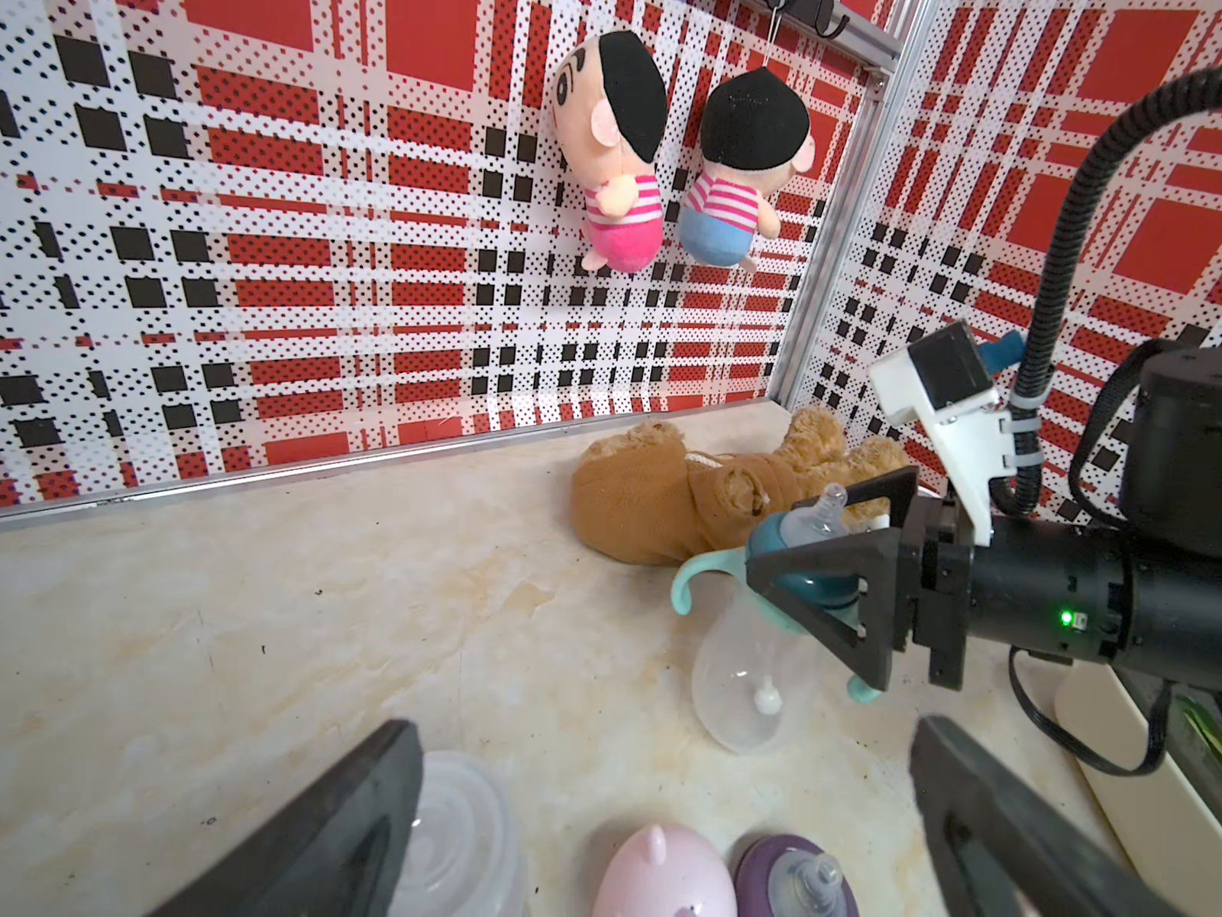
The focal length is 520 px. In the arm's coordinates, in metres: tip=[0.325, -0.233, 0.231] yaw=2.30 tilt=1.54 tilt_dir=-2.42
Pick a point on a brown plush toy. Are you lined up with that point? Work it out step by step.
Brown plush toy: pixel (662, 504)
Spot straight below the gripper: below the image
Error right in the image ≈ 0.032 m
Error up in the image ≈ 0.289 m
Image right, in the arm's axes = (cos(yaw), sin(yaw)) = (cos(2.30), sin(2.30)) = (-0.666, 0.746)
Image up, in the arm's axes = (-sin(yaw), cos(yaw)) = (-0.746, -0.666)
Move = error right × image right + error up × image up = 0.032 × (-0.666, 0.746) + 0.289 × (-0.746, -0.666) = (-0.237, -0.169) m
Target = tip + move = (0.325, -0.233) + (-0.237, -0.169) = (0.088, -0.402) m
Distance to move = √((-0.237)² + (-0.169)²) = 0.291 m
Lined up (within 0.02 m)? 0.291 ≥ 0.02, so no
